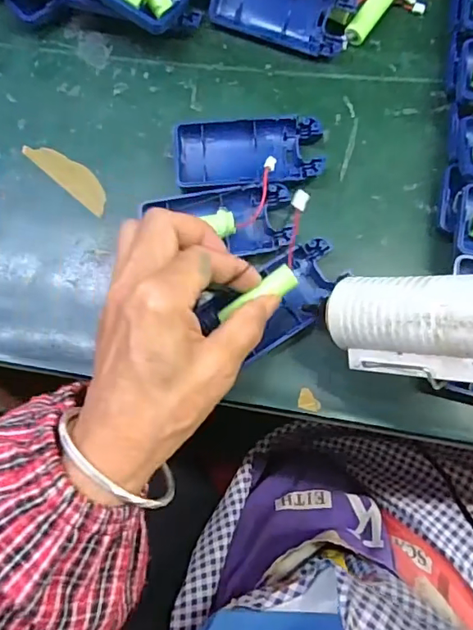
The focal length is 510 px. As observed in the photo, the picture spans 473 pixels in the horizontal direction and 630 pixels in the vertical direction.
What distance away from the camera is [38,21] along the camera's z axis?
341 millimetres

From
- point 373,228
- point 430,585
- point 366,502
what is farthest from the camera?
point 366,502

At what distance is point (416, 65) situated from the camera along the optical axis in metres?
0.349

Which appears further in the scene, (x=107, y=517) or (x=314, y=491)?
(x=314, y=491)

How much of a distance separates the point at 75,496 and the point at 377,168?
0.266 metres

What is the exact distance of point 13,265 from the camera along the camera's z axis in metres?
0.327

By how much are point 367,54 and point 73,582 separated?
36.3 cm

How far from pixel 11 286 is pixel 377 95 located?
0.897 ft

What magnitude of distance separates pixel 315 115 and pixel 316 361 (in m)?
0.164

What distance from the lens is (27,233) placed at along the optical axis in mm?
332

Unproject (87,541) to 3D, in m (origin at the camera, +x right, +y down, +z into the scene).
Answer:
(-0.066, 0.101, 0.226)

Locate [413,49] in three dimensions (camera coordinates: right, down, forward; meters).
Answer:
(0.122, -0.183, 0.351)

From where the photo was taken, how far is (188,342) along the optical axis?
231mm

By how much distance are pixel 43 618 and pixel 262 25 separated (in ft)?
1.208

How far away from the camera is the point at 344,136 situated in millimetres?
340

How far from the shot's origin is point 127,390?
22.4 cm

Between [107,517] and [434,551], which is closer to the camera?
[107,517]

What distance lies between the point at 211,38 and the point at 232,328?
0.223 meters

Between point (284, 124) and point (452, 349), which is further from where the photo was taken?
point (284, 124)

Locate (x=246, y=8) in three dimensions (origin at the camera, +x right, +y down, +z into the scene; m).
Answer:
(0.007, -0.210, 0.349)

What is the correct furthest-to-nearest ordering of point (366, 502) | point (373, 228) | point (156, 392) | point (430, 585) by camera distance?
point (366, 502) → point (430, 585) → point (373, 228) → point (156, 392)

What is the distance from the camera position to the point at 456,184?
12.40 inches

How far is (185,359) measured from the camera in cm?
22.8
